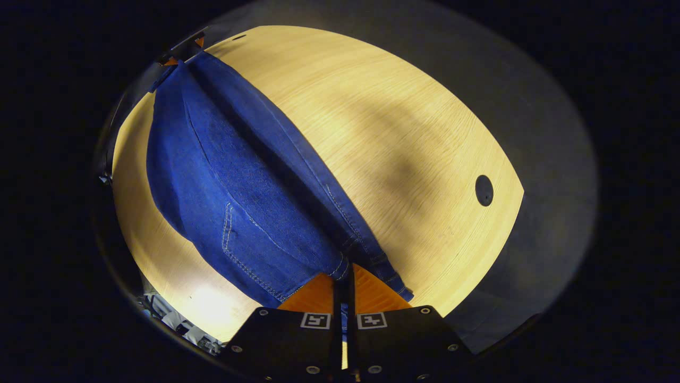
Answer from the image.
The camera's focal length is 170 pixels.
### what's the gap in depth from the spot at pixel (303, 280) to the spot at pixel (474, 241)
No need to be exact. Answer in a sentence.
Depth-wise, the spot at pixel (474, 241) exceeds the spot at pixel (303, 280) by 0.04 meters.

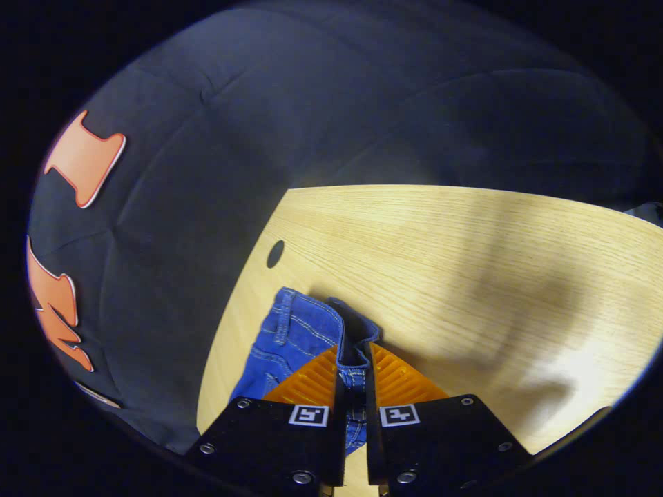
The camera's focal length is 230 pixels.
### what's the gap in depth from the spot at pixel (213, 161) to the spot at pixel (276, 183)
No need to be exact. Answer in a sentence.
Depth-wise, the spot at pixel (276, 183) exceeds the spot at pixel (213, 161) by 0.11 meters.

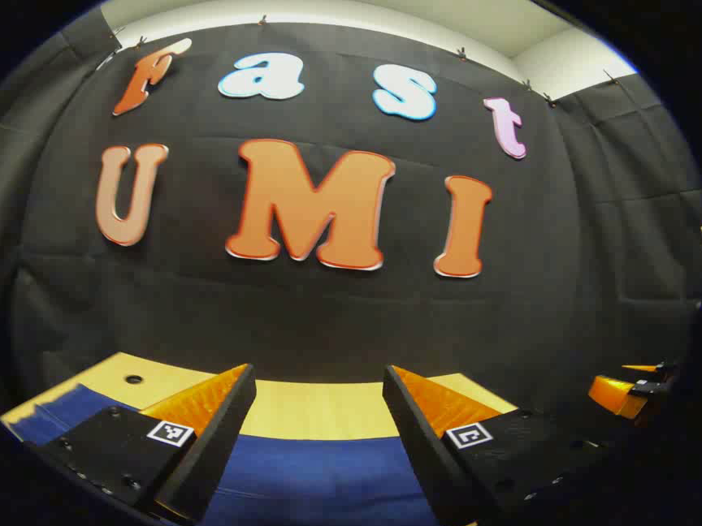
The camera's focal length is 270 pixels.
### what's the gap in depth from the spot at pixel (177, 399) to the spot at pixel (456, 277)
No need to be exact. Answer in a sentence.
Depth-wise, the spot at pixel (456, 277) exceeds the spot at pixel (177, 399) by 0.60 meters.

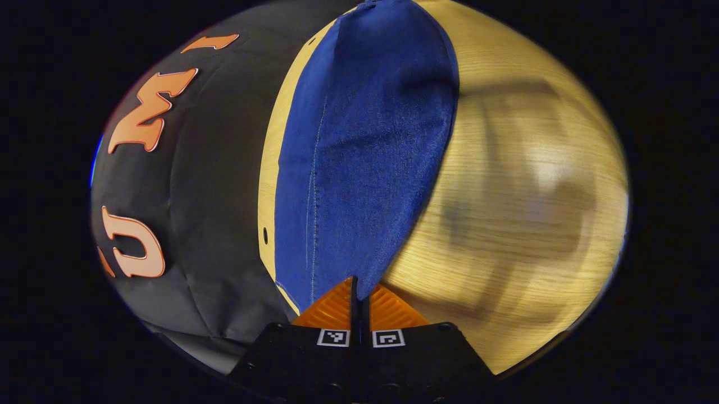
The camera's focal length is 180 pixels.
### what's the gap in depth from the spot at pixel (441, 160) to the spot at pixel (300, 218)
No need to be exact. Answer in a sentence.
Depth-wise, the spot at pixel (300, 218) exceeds the spot at pixel (441, 160) by 0.14 meters.

